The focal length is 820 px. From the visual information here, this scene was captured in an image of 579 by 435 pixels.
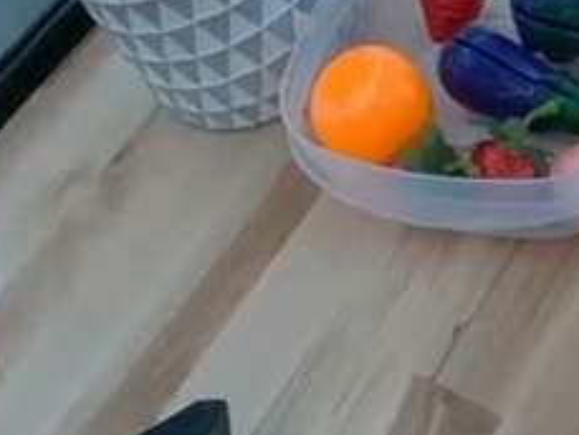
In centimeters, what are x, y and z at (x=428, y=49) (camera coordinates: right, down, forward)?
(7.0, -8.3, 41.2)

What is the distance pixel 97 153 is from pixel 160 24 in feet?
0.376

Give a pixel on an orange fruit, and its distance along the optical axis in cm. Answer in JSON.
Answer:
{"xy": [372, 99], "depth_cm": 34.0}

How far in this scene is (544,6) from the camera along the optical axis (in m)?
0.338

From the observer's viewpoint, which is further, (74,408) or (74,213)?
(74,213)

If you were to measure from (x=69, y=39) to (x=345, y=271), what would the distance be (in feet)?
0.894

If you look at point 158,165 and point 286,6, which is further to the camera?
point 158,165

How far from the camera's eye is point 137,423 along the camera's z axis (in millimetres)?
356

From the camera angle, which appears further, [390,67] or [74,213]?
[74,213]

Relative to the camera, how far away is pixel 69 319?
0.407m

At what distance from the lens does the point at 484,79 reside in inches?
13.40

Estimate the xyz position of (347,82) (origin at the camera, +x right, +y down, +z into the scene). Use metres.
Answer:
(0.025, -0.056, 0.346)

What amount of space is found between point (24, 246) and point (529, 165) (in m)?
0.274

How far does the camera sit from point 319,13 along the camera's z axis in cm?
38.3

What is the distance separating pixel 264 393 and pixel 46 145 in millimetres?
229

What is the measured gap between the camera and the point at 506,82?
336 mm

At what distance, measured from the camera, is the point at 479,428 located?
29.3cm

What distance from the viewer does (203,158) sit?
1.427ft

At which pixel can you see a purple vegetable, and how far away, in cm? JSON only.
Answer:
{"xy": [504, 77], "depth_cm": 33.7}
